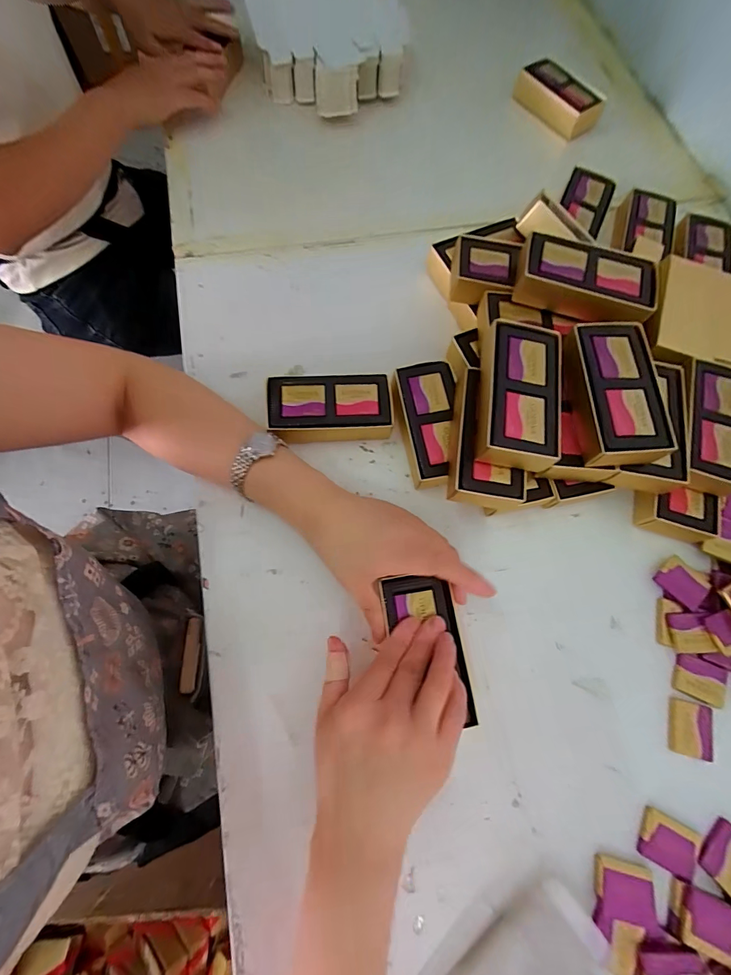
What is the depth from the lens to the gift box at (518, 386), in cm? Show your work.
Edges: (522, 323), (518, 468)
Real span across the view ≈ 11.5 cm
Apparent span = √((522 - 518)² + (468 - 323)²) = 145 px
Focal length ≈ 390 px
Depth = focal length · real span / apparent span = 390 · 11.5 / 145 = 30.9 cm
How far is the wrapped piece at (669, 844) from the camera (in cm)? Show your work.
Edges: (640, 827), (697, 861)
Real span across the view ≈ 4.9 cm
Apparent span = √((697 - 640)² + (861 - 827)²) = 66 px
Depth = focal length · real span / apparent span = 390 · 4.9 / 66 = 29.0 cm
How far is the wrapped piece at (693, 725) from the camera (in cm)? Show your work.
Edges: (691, 700), (691, 758)
Real span across the view ≈ 4.6 cm
Apparent span = 758 - 700 = 58 px
Depth = focal length · real span / apparent span = 390 · 4.6 / 58 = 30.9 cm
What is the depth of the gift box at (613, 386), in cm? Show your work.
Edges: (597, 323), (634, 464)
Real span across the view ≈ 11.9 cm
Apparent span = √((634 - 597)² + (464 - 323)²) = 146 px
Depth = focal length · real span / apparent span = 390 · 11.9 / 146 = 31.8 cm
